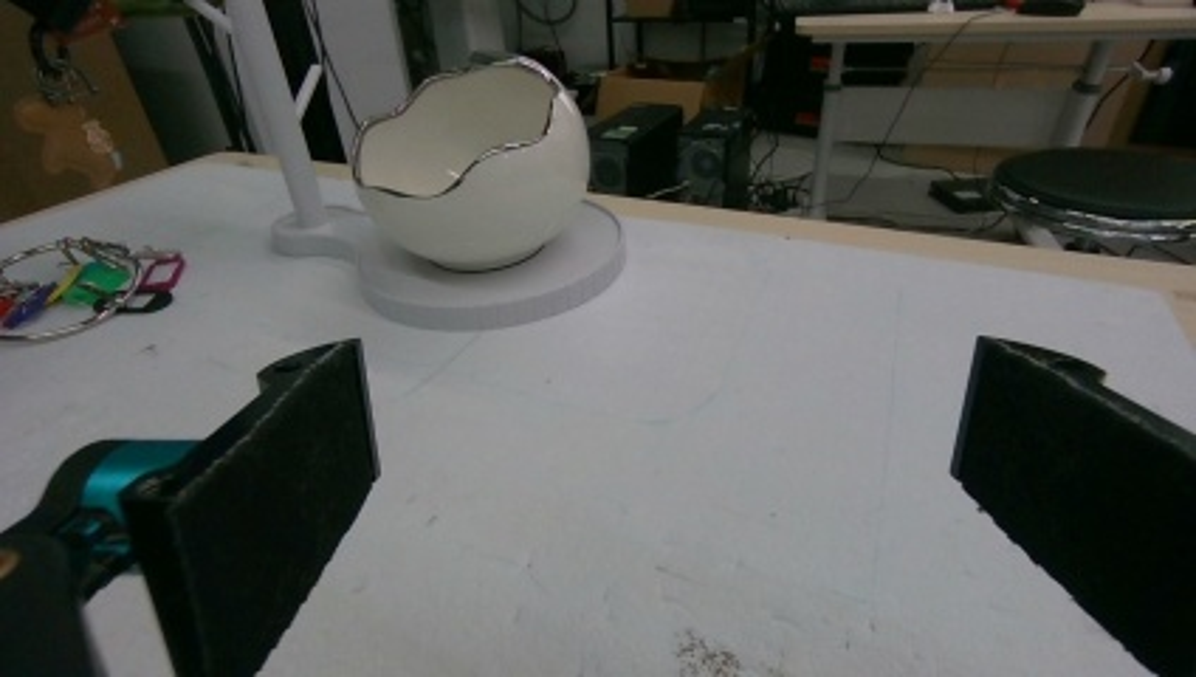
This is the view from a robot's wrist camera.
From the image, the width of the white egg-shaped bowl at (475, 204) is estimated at 0.12 meters.
